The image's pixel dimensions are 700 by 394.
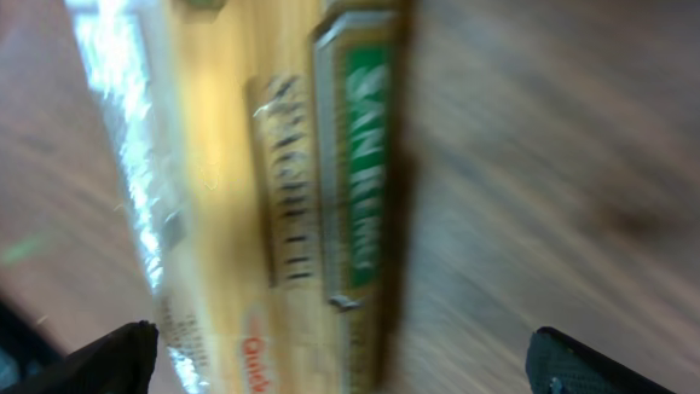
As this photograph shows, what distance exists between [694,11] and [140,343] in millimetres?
148

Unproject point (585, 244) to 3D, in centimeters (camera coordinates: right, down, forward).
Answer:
(7.1, 1.4, 11.9)

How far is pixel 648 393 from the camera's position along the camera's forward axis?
6.1 centimetres

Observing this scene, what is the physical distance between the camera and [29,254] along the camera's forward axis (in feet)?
0.875

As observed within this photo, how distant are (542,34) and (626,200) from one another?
0.051 m

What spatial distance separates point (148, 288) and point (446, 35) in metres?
0.207

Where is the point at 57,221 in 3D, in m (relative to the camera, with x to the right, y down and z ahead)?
(-0.178, 0.015, 0.233)

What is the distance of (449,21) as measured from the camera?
110mm

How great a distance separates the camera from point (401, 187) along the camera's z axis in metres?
0.135

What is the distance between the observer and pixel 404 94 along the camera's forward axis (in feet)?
0.401

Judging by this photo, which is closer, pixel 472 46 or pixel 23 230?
pixel 472 46

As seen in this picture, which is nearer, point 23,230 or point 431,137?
point 431,137

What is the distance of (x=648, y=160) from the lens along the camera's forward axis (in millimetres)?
105

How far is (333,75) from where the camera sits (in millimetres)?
97

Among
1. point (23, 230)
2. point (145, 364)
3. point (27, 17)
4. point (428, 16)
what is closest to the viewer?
point (145, 364)

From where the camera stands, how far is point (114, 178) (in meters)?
0.194

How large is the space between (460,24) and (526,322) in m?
0.100

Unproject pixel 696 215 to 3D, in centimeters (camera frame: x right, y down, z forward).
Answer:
(9.2, 0.5, 10.5)

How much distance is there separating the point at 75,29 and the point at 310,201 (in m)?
0.140

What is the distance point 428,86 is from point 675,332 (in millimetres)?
105

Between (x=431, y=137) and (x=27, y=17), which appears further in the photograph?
(x=27, y=17)

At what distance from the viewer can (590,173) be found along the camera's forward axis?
0.111 m

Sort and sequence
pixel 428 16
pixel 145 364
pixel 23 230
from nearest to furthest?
pixel 145 364
pixel 428 16
pixel 23 230
